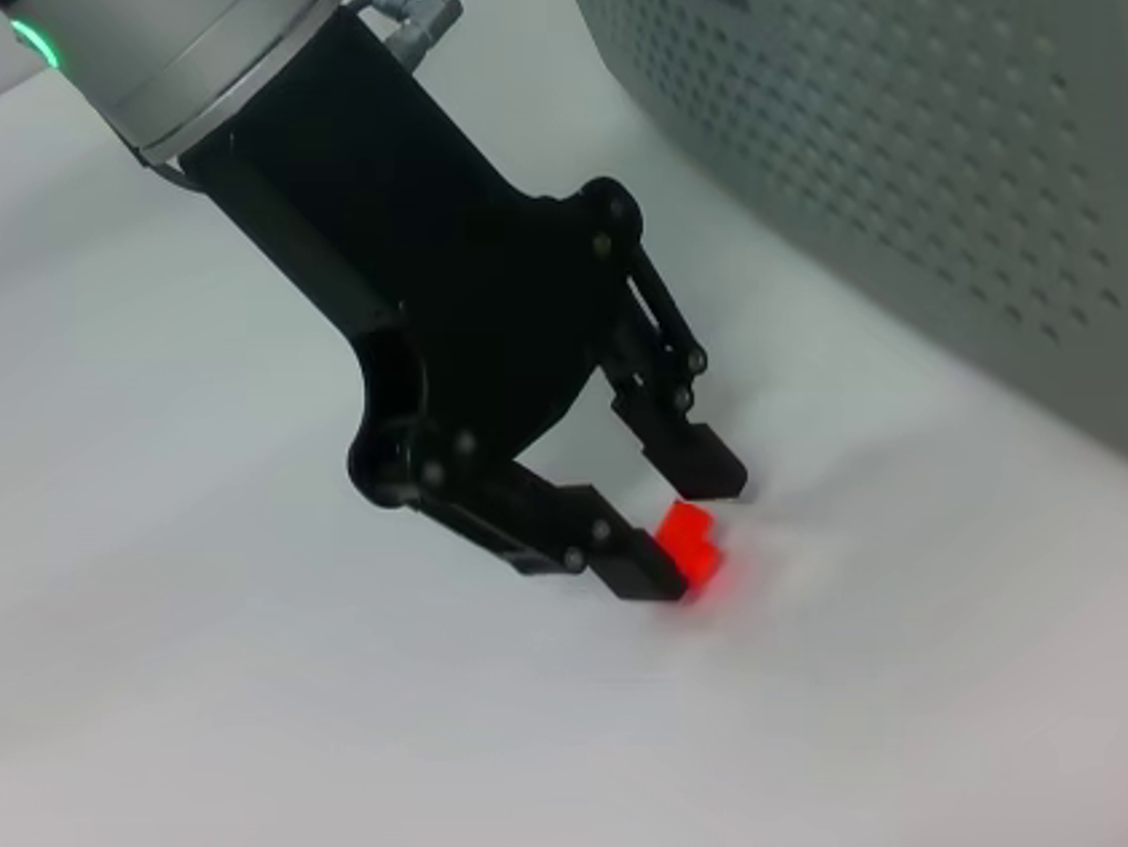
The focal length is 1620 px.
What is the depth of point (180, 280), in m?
0.58
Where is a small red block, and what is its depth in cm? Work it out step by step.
Location: (692, 548)
Opposite edges: (672, 512), (714, 574)
Size in the image = sqrt((714 - 672)**2 + (574 - 512)**2) = 75 px
Physical size ~ 1.7 cm
Depth = focal length * physical size / size in the image = 1620 * 1.7 / 75 = 36.7 cm
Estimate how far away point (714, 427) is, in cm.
41.3
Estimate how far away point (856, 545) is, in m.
0.37
